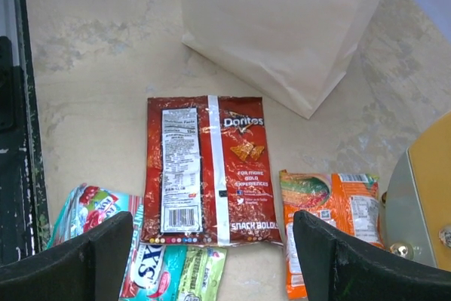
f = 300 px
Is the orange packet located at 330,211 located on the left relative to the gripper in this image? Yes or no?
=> no
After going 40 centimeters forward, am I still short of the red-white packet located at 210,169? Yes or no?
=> no
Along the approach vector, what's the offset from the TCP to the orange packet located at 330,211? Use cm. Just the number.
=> 12.1
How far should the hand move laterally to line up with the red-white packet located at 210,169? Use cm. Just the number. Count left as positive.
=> 0.5
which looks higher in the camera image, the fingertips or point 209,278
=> the fingertips
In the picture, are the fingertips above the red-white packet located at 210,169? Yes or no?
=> no
